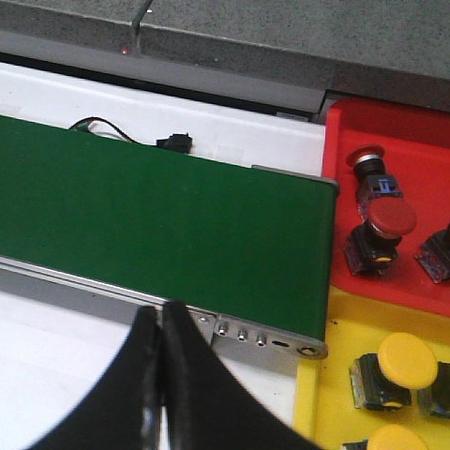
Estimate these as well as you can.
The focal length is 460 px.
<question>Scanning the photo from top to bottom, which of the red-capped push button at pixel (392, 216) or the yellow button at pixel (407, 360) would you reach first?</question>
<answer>the red-capped push button</answer>
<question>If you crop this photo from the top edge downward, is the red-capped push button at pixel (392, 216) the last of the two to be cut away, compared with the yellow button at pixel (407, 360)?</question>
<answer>no</answer>
